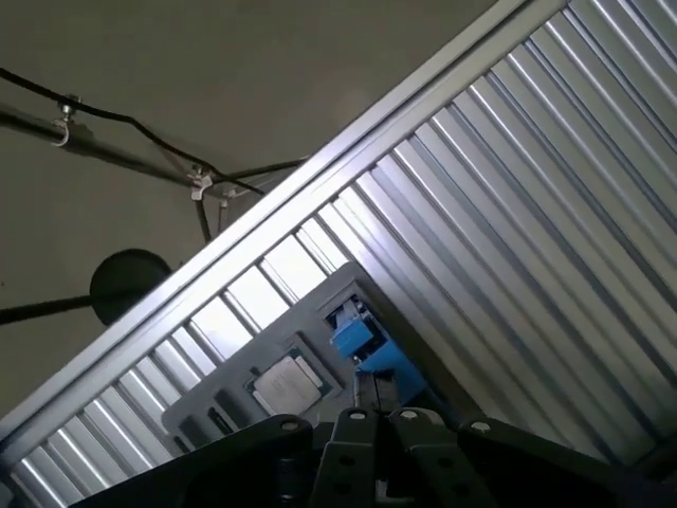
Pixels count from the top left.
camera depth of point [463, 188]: 34.4 centimetres.
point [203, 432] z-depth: 32.2 centimetres.
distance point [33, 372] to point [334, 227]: 123.9 centimetres.
